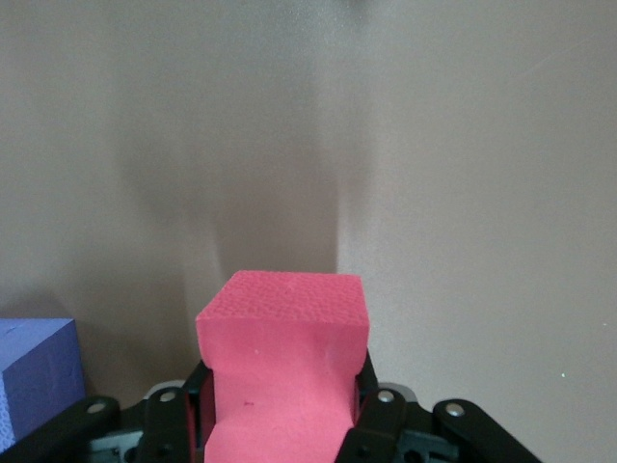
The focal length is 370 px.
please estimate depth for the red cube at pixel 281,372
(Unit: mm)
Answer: Estimated at 130 millimetres.
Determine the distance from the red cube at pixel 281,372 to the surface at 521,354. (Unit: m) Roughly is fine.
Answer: 0.19 metres or so.
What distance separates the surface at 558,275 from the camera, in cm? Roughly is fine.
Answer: 24 centimetres, roughly.
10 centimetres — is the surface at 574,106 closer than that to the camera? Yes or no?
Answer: No.
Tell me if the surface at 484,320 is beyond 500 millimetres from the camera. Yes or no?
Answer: No.
